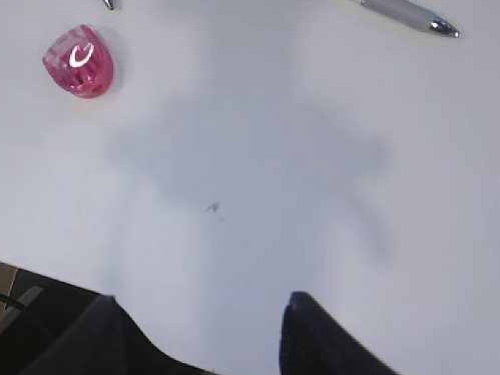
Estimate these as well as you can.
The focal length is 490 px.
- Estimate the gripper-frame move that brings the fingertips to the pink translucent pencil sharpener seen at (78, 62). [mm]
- left: 68 millimeters, up: 27 millimeters, forward: 211 millimeters
